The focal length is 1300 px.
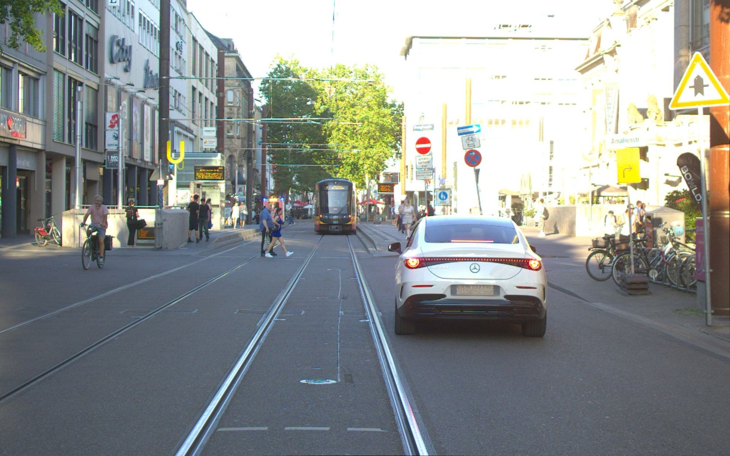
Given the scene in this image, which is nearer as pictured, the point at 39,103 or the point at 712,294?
the point at 712,294

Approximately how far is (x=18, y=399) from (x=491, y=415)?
3.89 meters

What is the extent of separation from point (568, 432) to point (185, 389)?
3.55m

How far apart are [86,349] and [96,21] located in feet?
185

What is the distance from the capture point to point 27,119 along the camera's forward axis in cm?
5302

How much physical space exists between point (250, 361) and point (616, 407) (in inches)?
167

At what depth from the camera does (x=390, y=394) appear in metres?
11.0

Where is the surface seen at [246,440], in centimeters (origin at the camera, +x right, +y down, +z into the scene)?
(-77, 144, 868)

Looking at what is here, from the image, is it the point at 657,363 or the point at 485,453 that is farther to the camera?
the point at 657,363

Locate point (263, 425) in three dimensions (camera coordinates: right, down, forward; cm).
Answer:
(-72, 144, 938)

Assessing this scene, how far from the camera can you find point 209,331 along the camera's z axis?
16195 millimetres

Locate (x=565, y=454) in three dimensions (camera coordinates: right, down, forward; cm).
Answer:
(128, 145, 824)

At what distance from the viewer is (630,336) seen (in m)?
16.5

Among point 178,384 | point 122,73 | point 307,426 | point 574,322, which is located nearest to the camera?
point 307,426

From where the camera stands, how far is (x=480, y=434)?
354 inches

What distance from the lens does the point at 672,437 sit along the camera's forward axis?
9.03 m

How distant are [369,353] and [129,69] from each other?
66.9 meters

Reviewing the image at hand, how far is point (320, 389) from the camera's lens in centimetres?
1099

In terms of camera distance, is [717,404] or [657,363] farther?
[657,363]

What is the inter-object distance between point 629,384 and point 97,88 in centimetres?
5972

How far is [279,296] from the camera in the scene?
22502 millimetres

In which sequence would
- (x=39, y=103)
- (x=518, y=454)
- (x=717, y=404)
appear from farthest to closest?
(x=39, y=103) → (x=717, y=404) → (x=518, y=454)

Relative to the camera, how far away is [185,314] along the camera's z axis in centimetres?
1858
